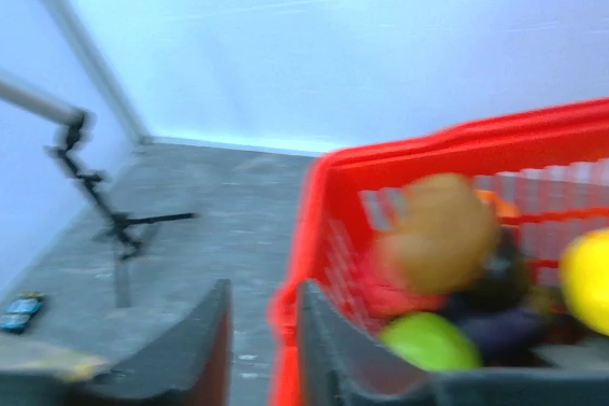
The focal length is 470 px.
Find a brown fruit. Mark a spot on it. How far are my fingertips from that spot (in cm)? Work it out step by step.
Where the fingertips would meet: at (264, 287), depth ≈ 15.0 cm
Brown fruit: at (438, 243), depth ≈ 28.5 cm
Forward = object depth - fingertip depth = 28.5 - 15.0 = 13.5 cm
Right of the fingertips ≈ 10.5 cm
Down from the fingertips ≈ -1.1 cm
Straight-line distance = sqrt(forward^2 + right^2 + down^2) = sqrt(13.5^2 + 10.5^2 + (-1.1)^2) = 17.1 cm
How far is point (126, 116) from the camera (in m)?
0.996
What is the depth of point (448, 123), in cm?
62.0
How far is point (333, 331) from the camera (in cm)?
9.8
